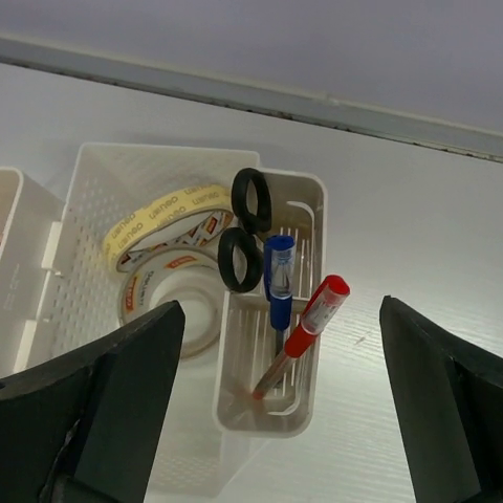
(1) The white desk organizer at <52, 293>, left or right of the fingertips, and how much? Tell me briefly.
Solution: 137 millimetres left.
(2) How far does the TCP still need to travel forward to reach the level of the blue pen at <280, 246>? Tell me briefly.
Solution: Close to 29 millimetres.
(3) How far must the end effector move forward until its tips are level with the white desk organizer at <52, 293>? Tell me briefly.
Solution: The white desk organizer at <52, 293>: 56 millimetres.
